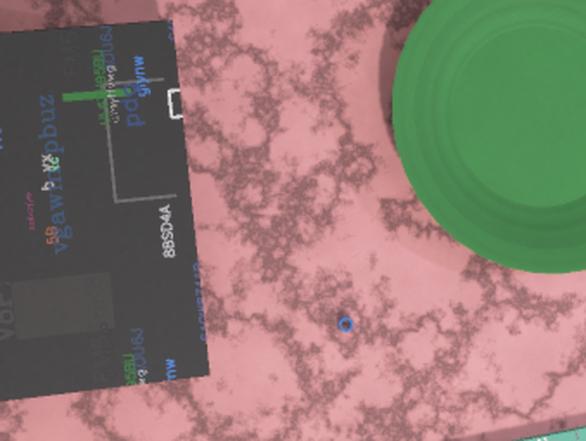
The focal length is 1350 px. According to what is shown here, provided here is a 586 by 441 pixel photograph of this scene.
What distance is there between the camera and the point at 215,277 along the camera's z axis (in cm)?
91.9

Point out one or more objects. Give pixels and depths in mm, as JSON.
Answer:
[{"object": "plate", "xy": [545, 113], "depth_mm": 960}]

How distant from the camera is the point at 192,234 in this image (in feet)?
2.809

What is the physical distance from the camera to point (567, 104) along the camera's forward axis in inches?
37.92

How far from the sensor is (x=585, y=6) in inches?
37.86

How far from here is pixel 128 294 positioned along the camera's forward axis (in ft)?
2.780

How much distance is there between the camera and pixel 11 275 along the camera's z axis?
0.837 meters

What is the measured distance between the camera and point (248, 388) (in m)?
0.918

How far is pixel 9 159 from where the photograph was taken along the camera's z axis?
0.841 meters
